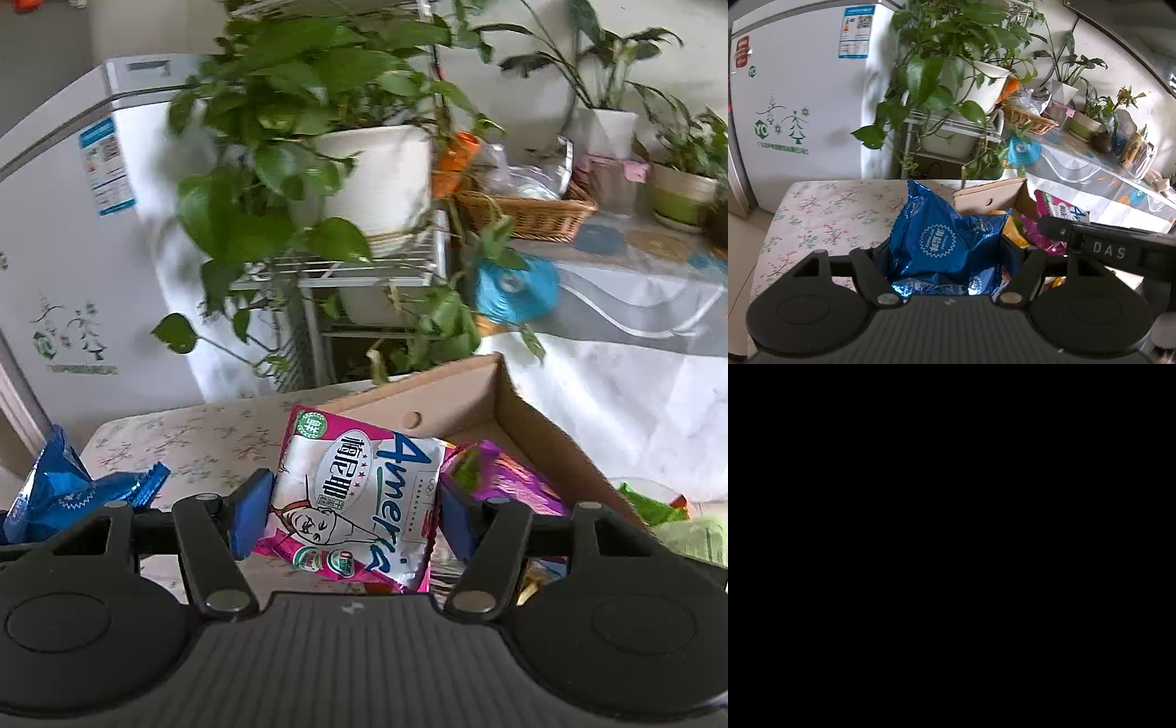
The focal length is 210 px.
(1) Please report the distance between the lens and the worktop located at column 834, row 207.
(a) 26.7 inches
(b) 14.9 inches
Solution: (b) 14.9 inches
(2) Tell me the distance between the camera and the floral tabletop located at column 820, row 213.
(a) 14.0 inches
(b) 2.9 inches
(c) 1.3 inches
(d) 6.4 inches
Solution: (a) 14.0 inches
(3) I want to know how far the blue foil snack bag located at column 937, row 238 is from the camera.
(a) 2.8 inches
(b) 8.0 inches
(c) 4.7 inches
Solution: (c) 4.7 inches
(4) Estimate the distance from the camera to point column 899, row 77.
(a) 13.0 inches
(b) 18.3 inches
(c) 9.3 inches
Solution: (a) 13.0 inches
(5) Straight-line distance, the floral tabletop located at column 820, row 213 to point column 856, row 245?
(a) 12.4 inches
(b) 20.6 inches
(c) 7.5 inches
(d) 4.5 inches
Solution: (d) 4.5 inches
(6) Distance of point column 867, row 224 from the lens?
(a) 6.7 inches
(b) 14.4 inches
Solution: (b) 14.4 inches
(7) Could you figure out which of point column 1033, row 166 and point column 915, row 81 is farther away?
(a) point column 915, row 81
(b) point column 1033, row 166
Solution: (b) point column 1033, row 166
(8) Does the camera see point column 883, row 227 from a shorter distance than point column 856, row 245?
(a) Yes
(b) No
Solution: (b) No
